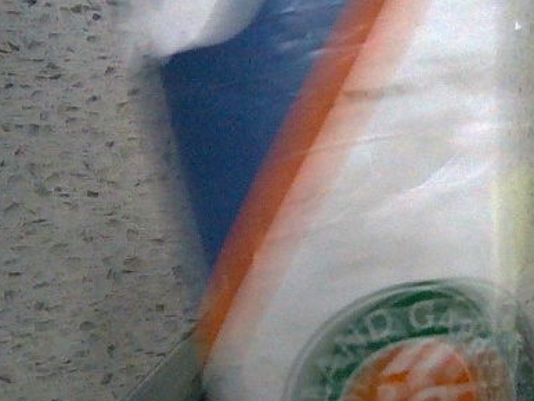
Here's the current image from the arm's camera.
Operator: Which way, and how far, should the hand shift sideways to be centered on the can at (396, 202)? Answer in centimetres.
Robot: Right: 0.2 cm.
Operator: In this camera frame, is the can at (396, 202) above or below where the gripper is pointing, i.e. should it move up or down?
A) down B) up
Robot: B
